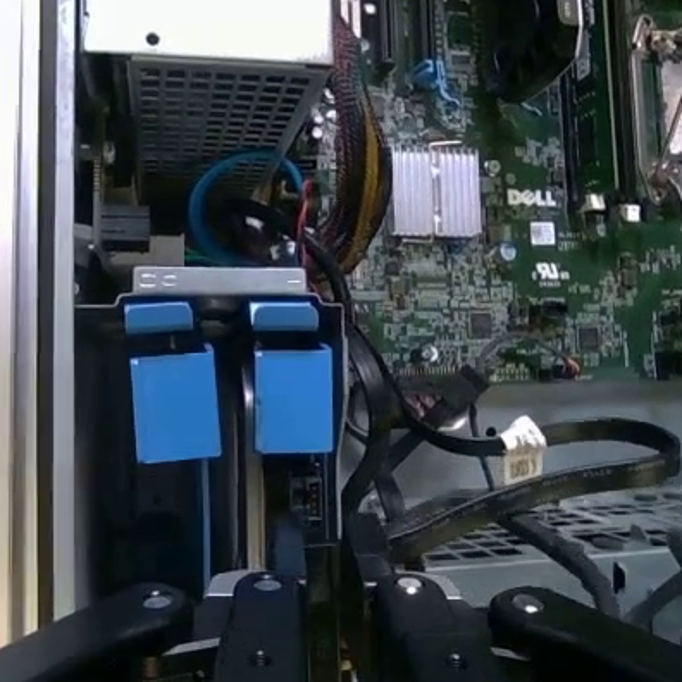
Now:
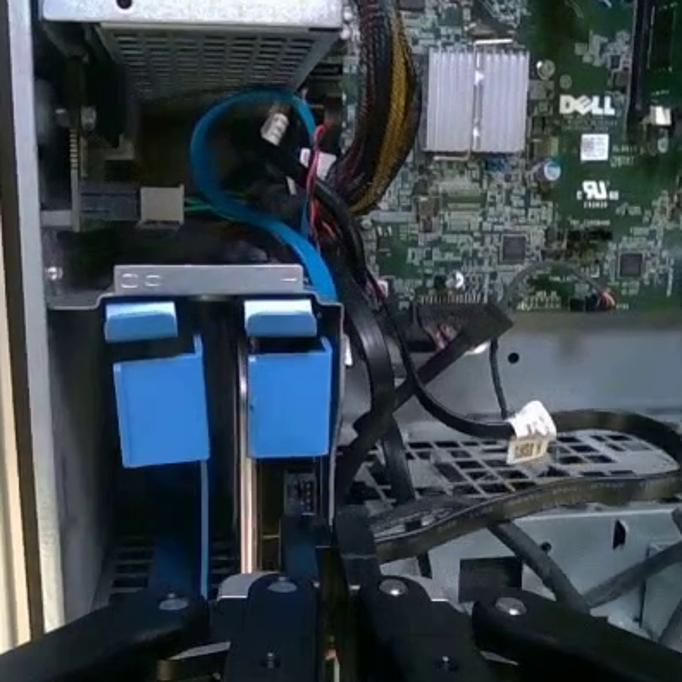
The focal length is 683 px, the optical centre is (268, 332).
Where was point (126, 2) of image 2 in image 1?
[154, 39]
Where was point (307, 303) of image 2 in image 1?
[309, 304]
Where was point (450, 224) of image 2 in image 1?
[421, 302]
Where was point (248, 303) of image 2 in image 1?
[254, 305]
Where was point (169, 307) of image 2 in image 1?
[184, 304]
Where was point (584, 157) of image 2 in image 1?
[534, 242]
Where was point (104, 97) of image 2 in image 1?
[120, 144]
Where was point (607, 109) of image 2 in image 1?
[549, 201]
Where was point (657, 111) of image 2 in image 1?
[591, 198]
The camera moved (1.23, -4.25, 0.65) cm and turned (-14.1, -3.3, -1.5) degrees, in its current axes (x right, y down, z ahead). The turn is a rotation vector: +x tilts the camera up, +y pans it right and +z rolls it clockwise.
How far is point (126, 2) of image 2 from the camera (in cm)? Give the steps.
In image 1: (154, 39)
Lens distortion: small
Corrected for the turn = (154, 39) rotated by (14.1, 3.3, 1.5) degrees = (191, -188)
Parallax in y = -188 − 2 = -190 px
Pixels from centre = -188 − 332 = -520 px
Depth = (focal length × move down − pixels from centre × move ahead) ÷ parallax = (683 × (-4.25) − (-520) × 0.65) ÷ (-190) = (-2902.75 − (-338)) ÷ (-190) = -2564.75 ÷ (-190) = 13.5 cm
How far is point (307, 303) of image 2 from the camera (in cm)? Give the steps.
In image 1: (309, 304)
Lens distortion: small
Corrected for the turn = (309, 304) rotated by (14.1, 3.3, 1.5) degrees = (354, 131)
Parallax in y = 131 − 303 = -172 px
Pixels from centre = 131 − 332 = -201 px
Depth = (focal length × move down − pixels from centre × move ahead) ÷ parallax = (683 × (-4.25) − (-201) × 0.65) ÷ (-172) = (-2902.75 − (-130.65)) ÷ (-172) = -2772.1 ÷ (-172) = 16.1 cm
